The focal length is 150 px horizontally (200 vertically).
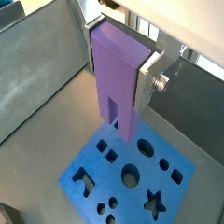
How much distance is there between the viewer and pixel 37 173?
38.9 centimetres

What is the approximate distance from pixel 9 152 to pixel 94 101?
278mm

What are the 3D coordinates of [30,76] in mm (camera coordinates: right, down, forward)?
(-271, -87, 476)

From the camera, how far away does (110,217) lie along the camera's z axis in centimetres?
30.6

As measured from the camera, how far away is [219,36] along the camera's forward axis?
60 millimetres

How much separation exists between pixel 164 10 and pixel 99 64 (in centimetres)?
8.0

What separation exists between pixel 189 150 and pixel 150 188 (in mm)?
165

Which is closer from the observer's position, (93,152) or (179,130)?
(93,152)

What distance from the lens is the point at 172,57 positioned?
0.097 metres

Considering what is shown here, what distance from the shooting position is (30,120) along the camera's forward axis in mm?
467

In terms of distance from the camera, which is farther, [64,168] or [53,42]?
[53,42]

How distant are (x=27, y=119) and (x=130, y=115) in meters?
0.437

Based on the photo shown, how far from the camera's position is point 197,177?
14.55 inches

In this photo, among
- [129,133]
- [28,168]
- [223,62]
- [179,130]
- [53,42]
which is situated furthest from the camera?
[53,42]

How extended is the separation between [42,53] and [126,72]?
473 millimetres

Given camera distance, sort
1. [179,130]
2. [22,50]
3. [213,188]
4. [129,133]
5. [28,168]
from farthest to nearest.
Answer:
1. [22,50]
2. [179,130]
3. [28,168]
4. [213,188]
5. [129,133]

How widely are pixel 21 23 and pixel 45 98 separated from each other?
0.197 meters

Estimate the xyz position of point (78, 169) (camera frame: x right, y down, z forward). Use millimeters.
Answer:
(-78, 102, 342)

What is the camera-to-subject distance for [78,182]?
32.6 centimetres

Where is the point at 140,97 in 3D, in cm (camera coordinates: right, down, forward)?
(2.4, -0.9, 12.3)

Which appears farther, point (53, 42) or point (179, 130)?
point (53, 42)

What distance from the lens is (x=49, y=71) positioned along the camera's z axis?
1.658ft

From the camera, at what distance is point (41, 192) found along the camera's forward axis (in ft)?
1.200
